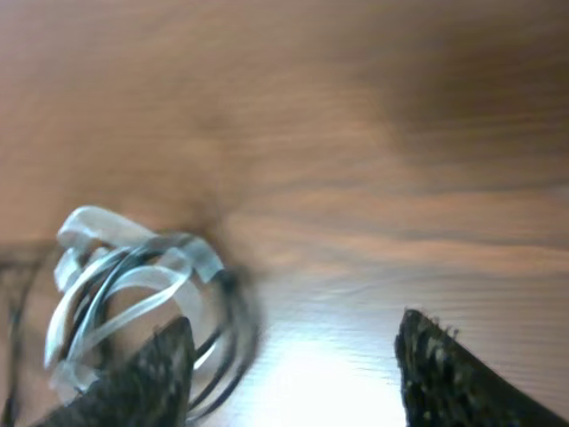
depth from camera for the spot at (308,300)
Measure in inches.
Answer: Around 9.4 inches.
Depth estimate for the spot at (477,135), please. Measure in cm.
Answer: Around 21.2 centimetres.
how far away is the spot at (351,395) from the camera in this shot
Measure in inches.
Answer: Around 9.1 inches.
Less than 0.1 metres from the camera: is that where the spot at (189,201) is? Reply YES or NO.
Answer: NO.
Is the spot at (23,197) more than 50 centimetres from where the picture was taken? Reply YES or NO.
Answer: NO.
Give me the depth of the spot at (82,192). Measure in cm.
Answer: Around 29.1 centimetres.
